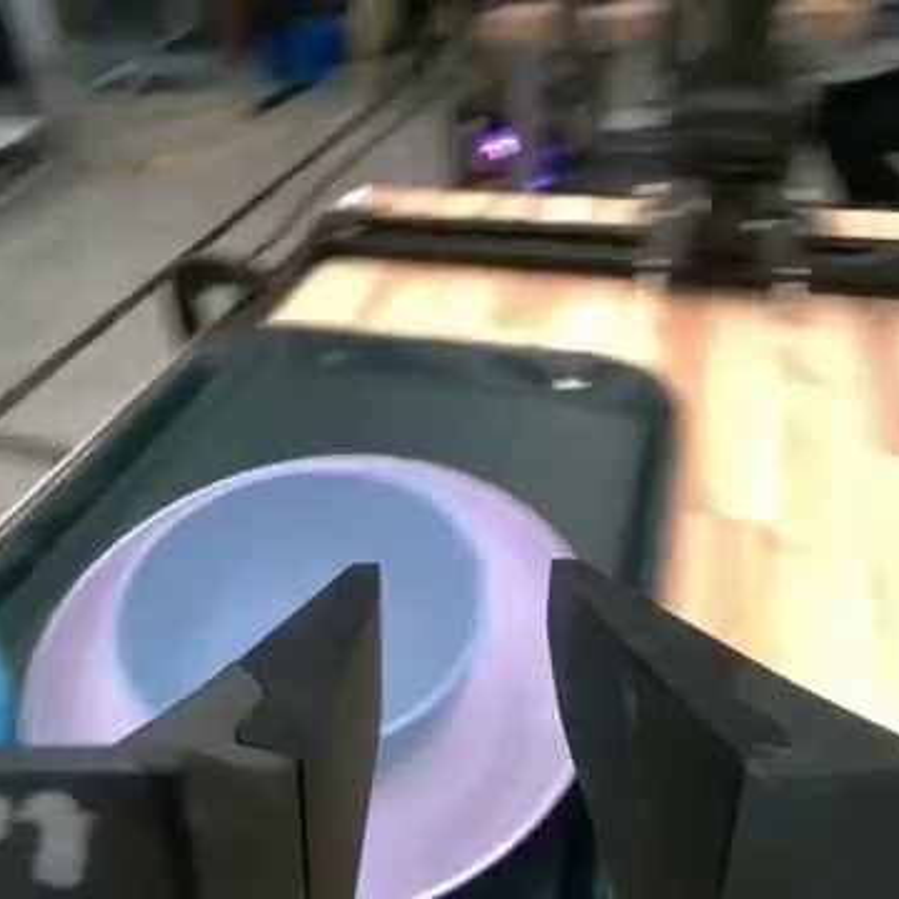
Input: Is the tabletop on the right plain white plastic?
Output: No, it has a wood-look surface.
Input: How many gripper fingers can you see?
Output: Two
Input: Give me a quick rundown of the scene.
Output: A dark two-fingered gripper is over a blue bowl nested in a larger pinkish-purple dish, which sits in a dark green tray. The tray is on a wood-look table, with a blurry workspace and a purple light in the background.
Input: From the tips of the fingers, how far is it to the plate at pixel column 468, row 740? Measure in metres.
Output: 0.252
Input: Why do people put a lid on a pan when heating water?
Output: It traps heat and steam, so the water boils sooner.
